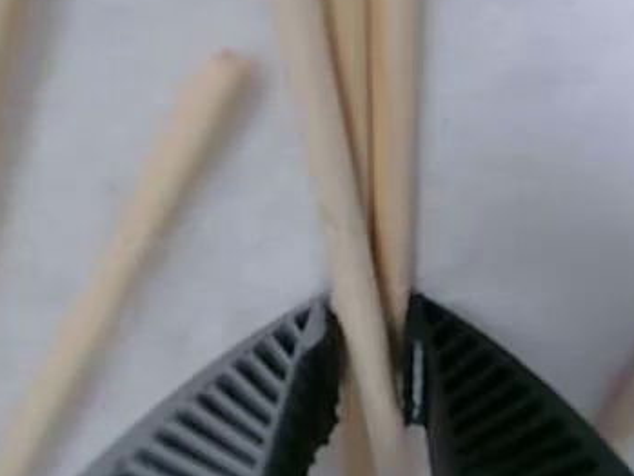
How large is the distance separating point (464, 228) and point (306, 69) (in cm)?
3.4

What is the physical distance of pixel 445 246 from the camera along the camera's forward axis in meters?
0.125

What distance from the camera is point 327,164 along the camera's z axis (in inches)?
4.60

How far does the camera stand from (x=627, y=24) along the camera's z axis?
0.103 metres

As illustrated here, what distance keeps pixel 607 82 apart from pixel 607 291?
0.035m

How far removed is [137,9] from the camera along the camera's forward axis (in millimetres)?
108

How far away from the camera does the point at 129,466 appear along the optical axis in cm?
9.8

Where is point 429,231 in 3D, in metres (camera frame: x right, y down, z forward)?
(0.017, -0.001, 0.124)

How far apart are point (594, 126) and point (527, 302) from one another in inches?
1.23

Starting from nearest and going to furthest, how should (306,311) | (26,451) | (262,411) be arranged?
(262,411)
(306,311)
(26,451)

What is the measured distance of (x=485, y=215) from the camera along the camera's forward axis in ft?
0.398

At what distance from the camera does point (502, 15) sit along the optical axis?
0.105 m

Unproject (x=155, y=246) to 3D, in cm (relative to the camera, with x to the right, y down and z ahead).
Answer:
(-2.4, 0.1, 12.8)

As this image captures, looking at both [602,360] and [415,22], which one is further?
[602,360]

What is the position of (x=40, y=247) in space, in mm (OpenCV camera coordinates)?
(-41, 1, 129)

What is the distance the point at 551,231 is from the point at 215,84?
54 mm

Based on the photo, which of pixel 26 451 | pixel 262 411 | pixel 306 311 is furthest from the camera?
pixel 26 451

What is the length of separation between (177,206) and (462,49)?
48 millimetres

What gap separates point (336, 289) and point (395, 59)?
0.118ft

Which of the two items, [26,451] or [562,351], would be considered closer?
[562,351]

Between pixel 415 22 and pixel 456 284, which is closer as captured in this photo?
pixel 415 22

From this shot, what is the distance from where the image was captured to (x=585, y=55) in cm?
10.6

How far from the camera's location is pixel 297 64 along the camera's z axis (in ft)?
0.359
